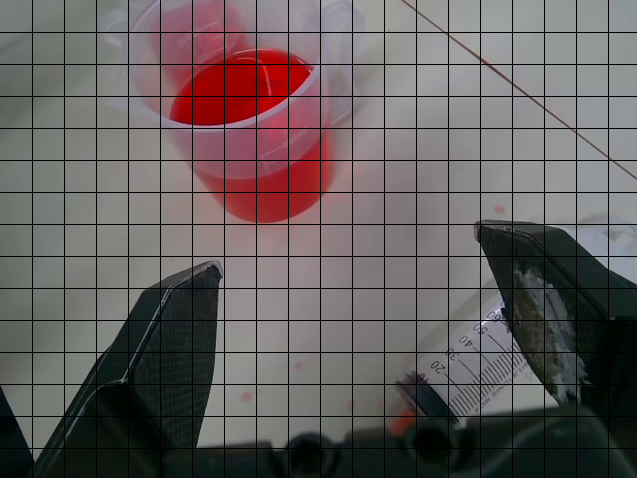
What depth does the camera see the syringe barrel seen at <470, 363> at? 19.2 cm
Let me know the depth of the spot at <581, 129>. 25.5 cm
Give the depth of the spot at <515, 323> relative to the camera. 8.4 cm
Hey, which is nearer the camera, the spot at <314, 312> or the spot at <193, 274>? The spot at <193, 274>
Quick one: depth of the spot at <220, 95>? 22.5 cm
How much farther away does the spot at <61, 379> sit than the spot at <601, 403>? 16.0 cm
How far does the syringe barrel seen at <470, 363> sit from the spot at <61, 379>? 22.3 cm
